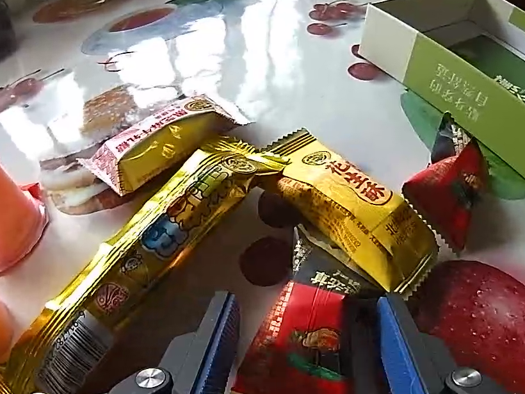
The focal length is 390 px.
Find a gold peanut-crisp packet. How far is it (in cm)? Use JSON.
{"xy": [358, 209], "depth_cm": 13.6}
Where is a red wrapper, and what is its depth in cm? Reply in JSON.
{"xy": [307, 362], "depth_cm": 11.2}
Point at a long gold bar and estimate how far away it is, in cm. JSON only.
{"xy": [141, 260], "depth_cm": 11.2}
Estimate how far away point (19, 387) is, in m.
0.085
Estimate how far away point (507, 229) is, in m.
0.164
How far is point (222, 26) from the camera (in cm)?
25.0
